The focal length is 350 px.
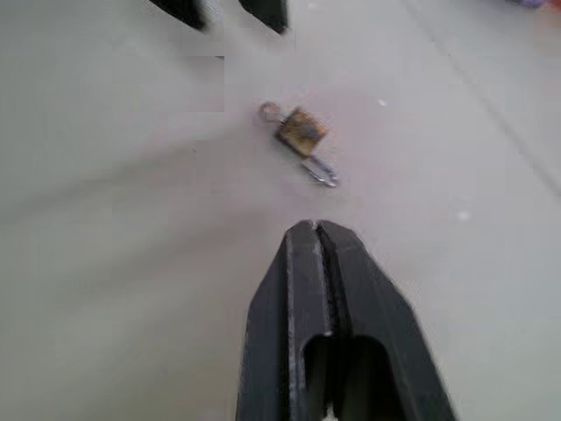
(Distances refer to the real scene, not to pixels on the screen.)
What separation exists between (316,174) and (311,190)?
0.44 inches

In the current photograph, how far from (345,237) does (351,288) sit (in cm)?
1.6

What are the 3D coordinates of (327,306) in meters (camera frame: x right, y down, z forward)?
(0.009, 0.018, 0.063)

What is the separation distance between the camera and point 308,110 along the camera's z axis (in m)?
0.205

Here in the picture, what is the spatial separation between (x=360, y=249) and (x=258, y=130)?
0.129 meters

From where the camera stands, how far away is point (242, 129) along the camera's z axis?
0.613ft

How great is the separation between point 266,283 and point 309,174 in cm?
12.5

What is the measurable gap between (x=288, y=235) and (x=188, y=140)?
0.365ft

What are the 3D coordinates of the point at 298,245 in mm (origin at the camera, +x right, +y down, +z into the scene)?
(5, 8, 76)

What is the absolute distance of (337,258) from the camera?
2.83 inches

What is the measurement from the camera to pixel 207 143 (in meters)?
0.176

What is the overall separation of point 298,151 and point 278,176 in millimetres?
21

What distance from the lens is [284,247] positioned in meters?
0.077

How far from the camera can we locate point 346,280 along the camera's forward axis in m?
0.067

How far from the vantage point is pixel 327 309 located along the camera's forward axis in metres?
0.062

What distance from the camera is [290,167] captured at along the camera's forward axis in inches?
7.33

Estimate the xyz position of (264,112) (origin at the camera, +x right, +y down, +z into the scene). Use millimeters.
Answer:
(-7, -55, 195)

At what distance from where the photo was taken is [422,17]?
0.286 metres
